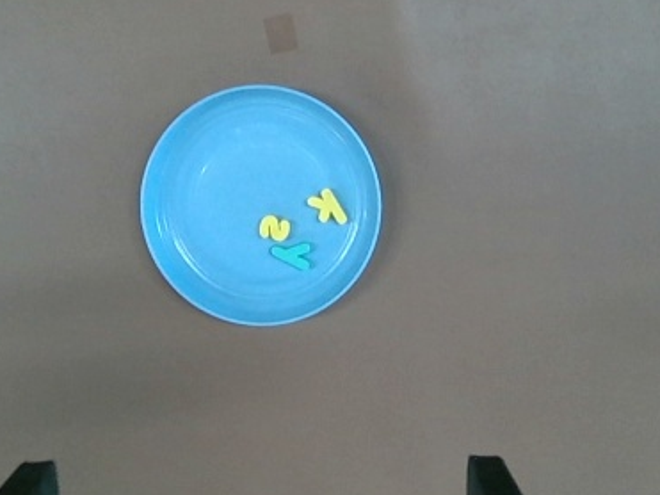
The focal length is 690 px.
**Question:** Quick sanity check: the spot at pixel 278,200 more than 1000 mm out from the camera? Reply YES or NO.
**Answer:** NO

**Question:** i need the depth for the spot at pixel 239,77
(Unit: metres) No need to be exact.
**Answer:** 0.57 m

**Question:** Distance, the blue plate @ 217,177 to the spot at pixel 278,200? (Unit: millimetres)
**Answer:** 54 mm

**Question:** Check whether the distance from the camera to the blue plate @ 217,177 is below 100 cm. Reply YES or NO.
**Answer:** YES

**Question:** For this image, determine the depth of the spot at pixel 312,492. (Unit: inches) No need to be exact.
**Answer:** 25 in

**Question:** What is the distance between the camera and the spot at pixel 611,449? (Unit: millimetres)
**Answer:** 620 mm

